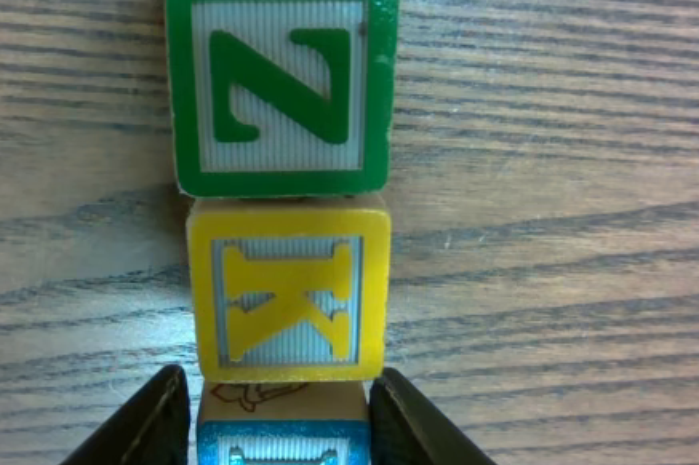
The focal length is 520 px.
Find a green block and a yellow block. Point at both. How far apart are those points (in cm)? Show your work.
Green block: at (279, 31), depth ≈ 6.7 cm
Yellow block: at (287, 254), depth ≈ 7.7 cm
Offset across the image ≈ 3.0 cm
Depth offset = 7.7 − 6.7 = 1.0 cm
Total distance = √(offset across the image² + depth offset²) = √(3.0² + 1.0²) = 3.2 cm
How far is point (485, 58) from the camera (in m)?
0.098
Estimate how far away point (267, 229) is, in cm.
7.6
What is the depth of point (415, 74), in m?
0.099
